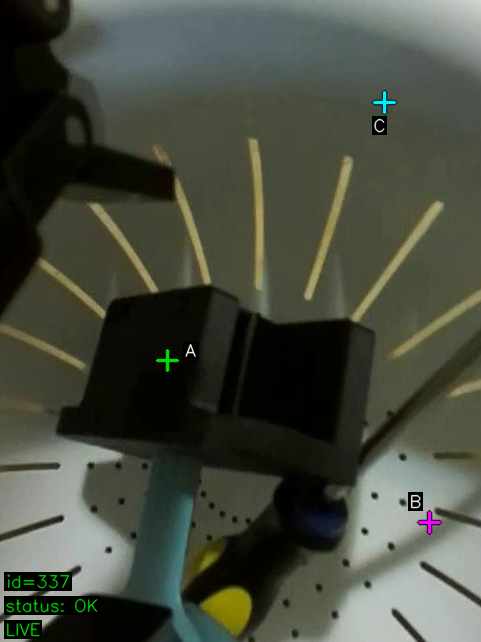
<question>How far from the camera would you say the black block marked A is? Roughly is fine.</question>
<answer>approx. 20 centimeters</answer>
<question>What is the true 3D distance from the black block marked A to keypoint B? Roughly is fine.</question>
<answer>approx. 12 centimeters</answer>
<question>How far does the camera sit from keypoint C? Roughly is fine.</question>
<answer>approx. 17 centimeters</answer>
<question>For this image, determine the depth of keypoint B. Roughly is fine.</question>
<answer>approx. 26 centimeters</answer>
